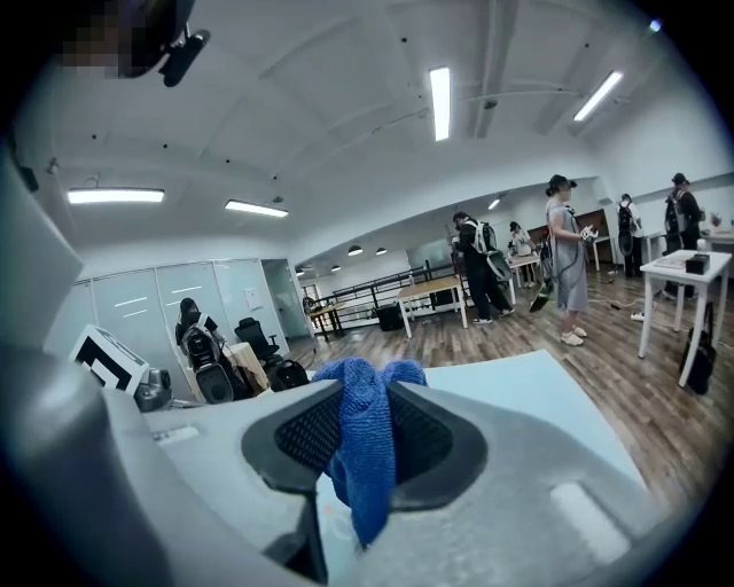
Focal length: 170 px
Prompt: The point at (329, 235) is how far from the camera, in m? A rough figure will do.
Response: 3.94 m.

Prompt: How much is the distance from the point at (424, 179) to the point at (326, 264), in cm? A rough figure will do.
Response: 370 cm.

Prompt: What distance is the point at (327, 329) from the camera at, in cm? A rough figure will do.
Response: 462 cm.

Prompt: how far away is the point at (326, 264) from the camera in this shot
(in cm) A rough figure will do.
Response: 538 cm.

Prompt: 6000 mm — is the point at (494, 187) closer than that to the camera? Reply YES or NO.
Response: YES.

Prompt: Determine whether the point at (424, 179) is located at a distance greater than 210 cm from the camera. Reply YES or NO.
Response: YES.

